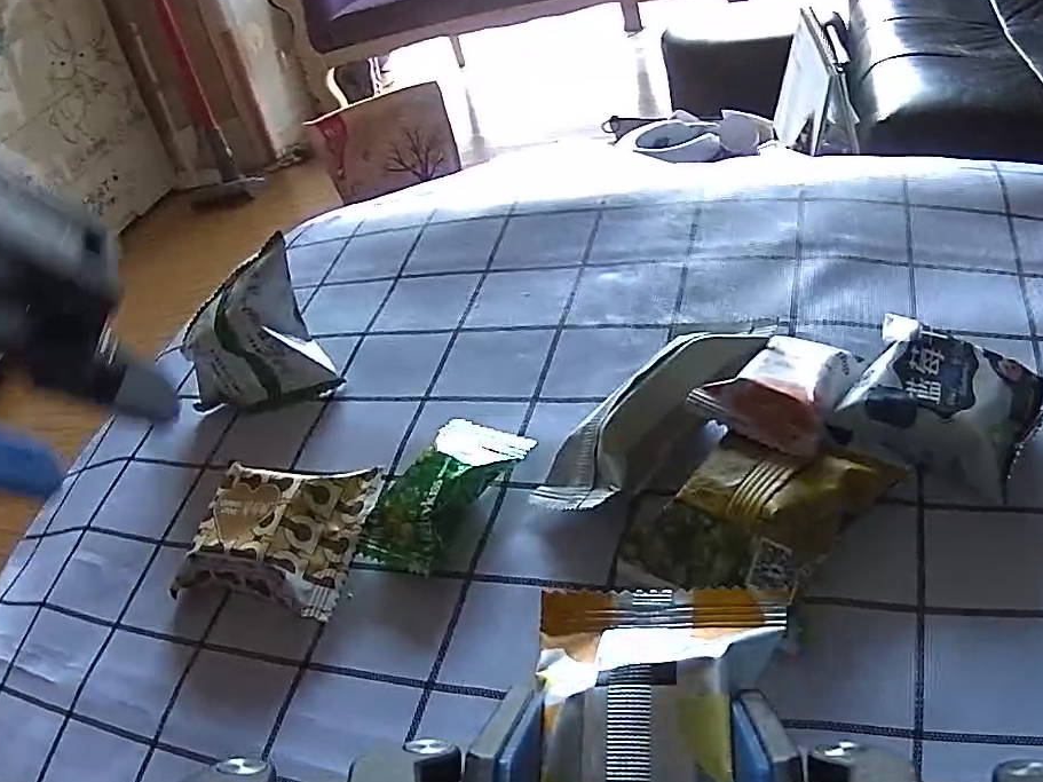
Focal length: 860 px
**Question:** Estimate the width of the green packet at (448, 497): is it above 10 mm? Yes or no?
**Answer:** Yes

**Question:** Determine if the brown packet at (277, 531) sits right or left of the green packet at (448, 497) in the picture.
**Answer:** Left

